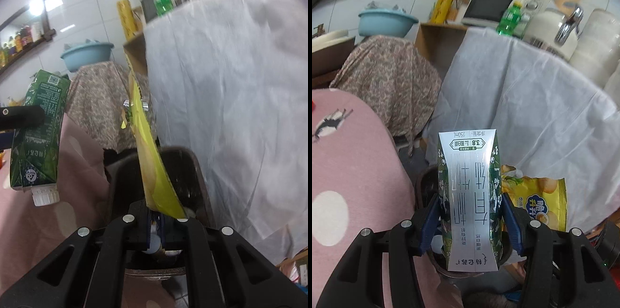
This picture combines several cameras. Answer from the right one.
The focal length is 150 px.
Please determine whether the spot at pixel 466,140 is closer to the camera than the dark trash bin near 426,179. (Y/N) Y
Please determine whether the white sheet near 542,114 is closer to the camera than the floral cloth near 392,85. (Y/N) Y
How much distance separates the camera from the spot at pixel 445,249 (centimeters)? about 9.6 centimeters
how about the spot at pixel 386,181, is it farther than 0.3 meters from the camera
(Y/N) N
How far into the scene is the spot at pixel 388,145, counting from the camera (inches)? about 7.8 inches
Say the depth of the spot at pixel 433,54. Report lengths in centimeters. about 95.1 centimeters
